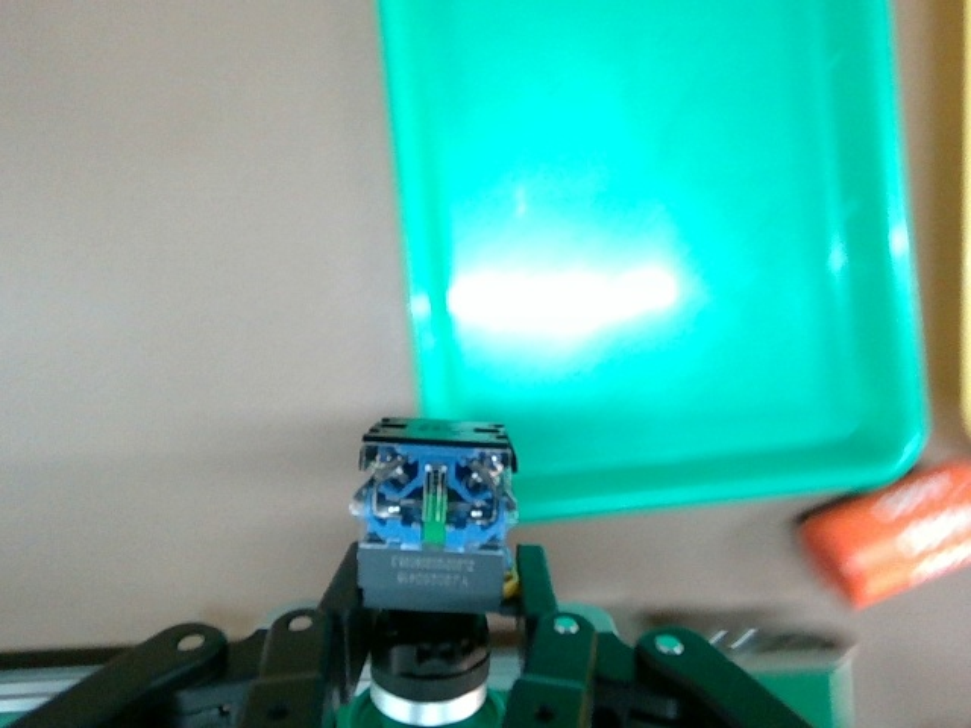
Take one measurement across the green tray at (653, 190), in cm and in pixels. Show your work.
Physical size ≈ 25.2 cm
Edge pixels: (406, 265), (908, 218)
Apparent size = √((908 - 406)² + (265 - 218)²) = 504 px
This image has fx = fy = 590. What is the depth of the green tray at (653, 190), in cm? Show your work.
Depth = focal length × physical size / apparent size = 590 × 25.2 / 504 = 29.5 cm
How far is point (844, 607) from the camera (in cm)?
31.6
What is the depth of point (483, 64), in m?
0.313
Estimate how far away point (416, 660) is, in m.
0.127
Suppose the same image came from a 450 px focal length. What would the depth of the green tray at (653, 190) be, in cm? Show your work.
Depth = focal length × physical size / apparent size = 450 × 25.2 / 504 = 22.5 cm
